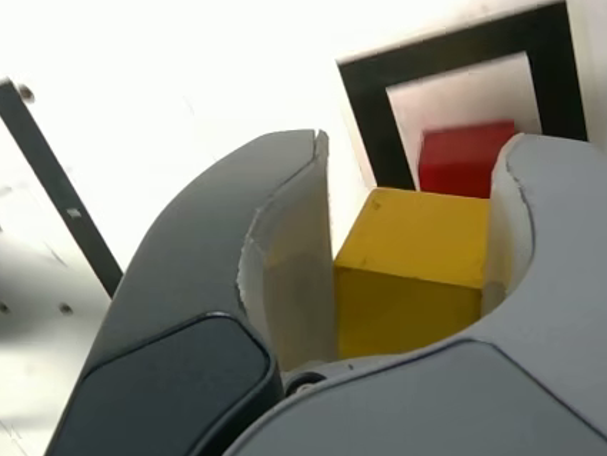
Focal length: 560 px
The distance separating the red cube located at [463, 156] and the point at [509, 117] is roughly 0.035 metres.
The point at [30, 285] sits 0.374 metres from the camera.
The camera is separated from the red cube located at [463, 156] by 0.225 metres.
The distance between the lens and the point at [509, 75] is 0.230 metres.
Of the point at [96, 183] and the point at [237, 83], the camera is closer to the point at [237, 83].
